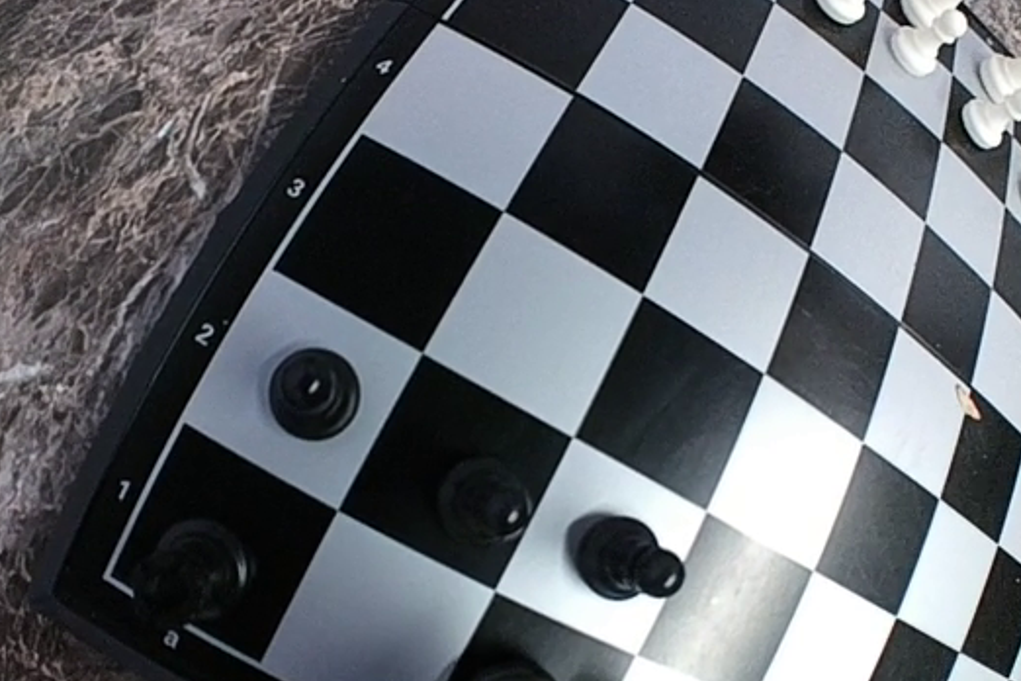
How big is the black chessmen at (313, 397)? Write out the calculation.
Actual span ≈ 1.5 cm
Endpoints: (313, 349), (313, 439)
Apparent span = 439 - 349 = 90 px
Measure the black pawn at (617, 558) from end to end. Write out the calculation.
Actual span ≈ 1.8 cm
Endpoints: (577, 558), (679, 558)
Apparent span = 679 - 577 = 102 px
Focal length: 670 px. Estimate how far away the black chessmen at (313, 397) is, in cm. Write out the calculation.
Depth = focal length * actual span / apparent span = 670 * 1.5 / 90 = 11.2 cm
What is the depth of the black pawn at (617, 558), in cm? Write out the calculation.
Depth = focal length * actual span / apparent span = 670 * 1.8 / 102 = 11.8 cm
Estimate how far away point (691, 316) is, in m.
0.132
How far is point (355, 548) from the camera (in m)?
0.113
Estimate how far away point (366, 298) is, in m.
0.118
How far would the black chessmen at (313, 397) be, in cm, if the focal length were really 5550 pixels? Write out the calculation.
Depth = focal length * actual span / apparent span = 5550 * 1.5 / 90 = 92.5 cm
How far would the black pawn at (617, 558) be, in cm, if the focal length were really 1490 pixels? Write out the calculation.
Depth = focal length * actual span / apparent span = 1490 * 1.8 / 102 = 26.3 cm
